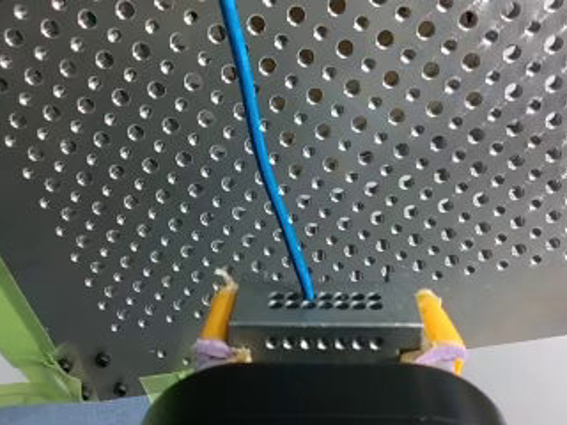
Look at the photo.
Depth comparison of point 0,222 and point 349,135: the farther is point 0,222.
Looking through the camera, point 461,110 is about two hundred seventy-six millimetres away.
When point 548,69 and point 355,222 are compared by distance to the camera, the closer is point 548,69.
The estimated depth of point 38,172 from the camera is three hundred sixteen millimetres.
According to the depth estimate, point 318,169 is three hundred millimetres from the camera.
